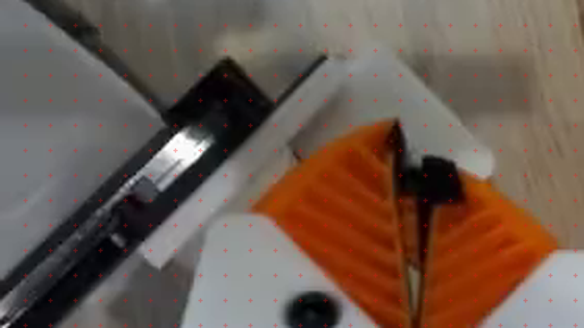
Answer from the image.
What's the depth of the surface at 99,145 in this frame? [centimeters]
21.0
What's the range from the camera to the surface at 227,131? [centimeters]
20.1
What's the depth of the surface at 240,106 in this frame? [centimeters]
20.2
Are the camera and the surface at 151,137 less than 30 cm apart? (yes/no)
yes
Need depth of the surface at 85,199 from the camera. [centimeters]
21.3
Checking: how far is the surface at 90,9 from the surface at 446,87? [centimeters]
18.3
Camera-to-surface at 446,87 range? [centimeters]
38.5
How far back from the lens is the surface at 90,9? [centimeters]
38.8
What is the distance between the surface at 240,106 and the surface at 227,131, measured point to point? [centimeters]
0.7
